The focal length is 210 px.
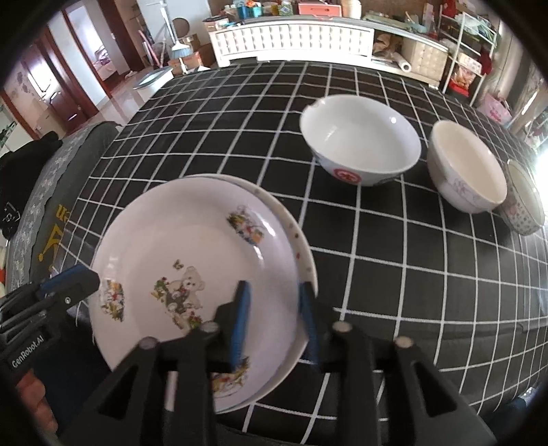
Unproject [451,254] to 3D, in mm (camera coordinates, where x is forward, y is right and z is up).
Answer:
(157, 181, -22)

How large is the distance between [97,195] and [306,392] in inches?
15.45

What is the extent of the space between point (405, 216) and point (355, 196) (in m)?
0.06

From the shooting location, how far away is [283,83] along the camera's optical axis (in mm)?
300

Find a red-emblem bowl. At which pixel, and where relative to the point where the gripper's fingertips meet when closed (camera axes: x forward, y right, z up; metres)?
(360, 141), offset (0.067, 0.090, 0.134)

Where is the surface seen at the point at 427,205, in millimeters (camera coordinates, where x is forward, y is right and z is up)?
(181, 164, 29)

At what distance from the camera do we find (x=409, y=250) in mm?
166

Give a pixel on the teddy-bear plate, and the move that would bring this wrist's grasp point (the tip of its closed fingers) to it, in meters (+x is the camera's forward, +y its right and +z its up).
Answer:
(192, 261), offset (0.032, -0.068, 0.013)

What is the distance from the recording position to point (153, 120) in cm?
31.2

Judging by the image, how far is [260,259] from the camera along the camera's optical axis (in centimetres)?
15.3

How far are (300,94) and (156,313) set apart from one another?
1.136ft

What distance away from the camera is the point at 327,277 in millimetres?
168

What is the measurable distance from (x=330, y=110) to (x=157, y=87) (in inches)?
62.28

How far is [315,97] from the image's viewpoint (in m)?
0.27

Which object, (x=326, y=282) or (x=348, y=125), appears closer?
(x=326, y=282)

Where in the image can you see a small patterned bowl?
(524, 199)

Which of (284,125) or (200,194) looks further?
(284,125)

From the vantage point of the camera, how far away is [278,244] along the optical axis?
139 millimetres

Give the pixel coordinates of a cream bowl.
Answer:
(468, 168)

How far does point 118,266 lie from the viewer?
0.492 feet

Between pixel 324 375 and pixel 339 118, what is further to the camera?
pixel 339 118
